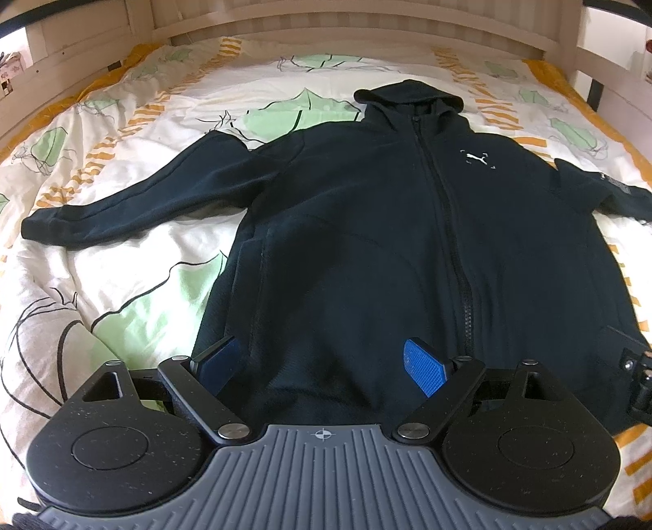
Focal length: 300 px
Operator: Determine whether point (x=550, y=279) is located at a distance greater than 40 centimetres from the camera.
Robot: No.
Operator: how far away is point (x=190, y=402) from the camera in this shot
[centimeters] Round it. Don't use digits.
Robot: Seven centimetres.
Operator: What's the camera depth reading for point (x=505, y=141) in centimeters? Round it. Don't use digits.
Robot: Thirty-eight centimetres.
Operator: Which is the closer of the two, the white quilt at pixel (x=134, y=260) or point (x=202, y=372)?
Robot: Point (x=202, y=372).
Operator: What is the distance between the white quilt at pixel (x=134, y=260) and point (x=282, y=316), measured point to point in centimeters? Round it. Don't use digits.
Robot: Eighteen centimetres.
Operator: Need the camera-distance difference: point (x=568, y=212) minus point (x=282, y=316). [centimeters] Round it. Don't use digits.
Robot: Six centimetres.
